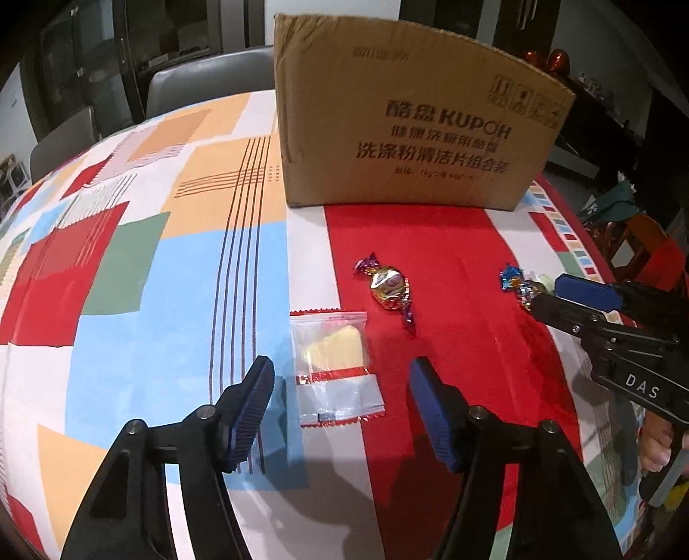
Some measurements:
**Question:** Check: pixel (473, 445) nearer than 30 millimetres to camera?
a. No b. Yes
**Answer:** a

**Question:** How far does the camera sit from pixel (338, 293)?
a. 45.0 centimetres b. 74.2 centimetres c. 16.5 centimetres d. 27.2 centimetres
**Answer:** c

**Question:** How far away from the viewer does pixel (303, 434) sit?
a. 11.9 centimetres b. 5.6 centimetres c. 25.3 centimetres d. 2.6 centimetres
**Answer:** a

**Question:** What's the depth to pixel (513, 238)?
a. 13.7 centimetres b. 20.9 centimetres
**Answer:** b

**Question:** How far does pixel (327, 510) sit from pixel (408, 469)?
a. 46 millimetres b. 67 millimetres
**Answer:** a

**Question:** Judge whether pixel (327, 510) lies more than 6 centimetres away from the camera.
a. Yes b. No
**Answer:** a

